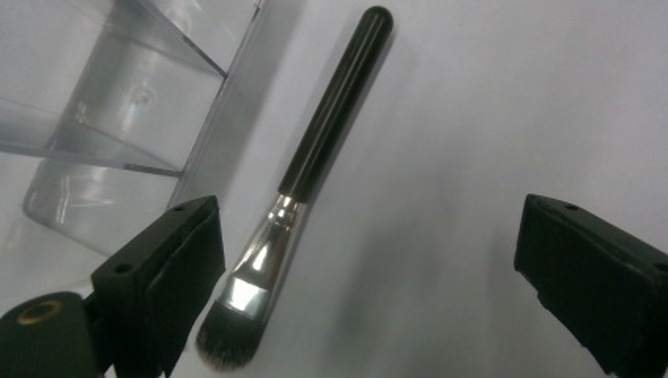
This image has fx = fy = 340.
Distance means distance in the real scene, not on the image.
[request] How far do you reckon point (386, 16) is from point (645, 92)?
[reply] My estimate is 96 millimeters.
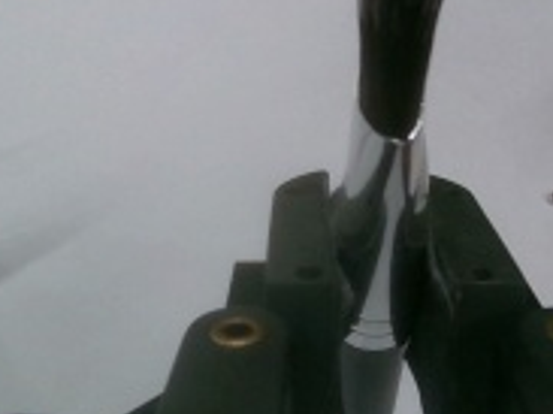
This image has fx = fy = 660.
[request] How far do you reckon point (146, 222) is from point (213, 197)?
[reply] My estimate is 35 millimeters.
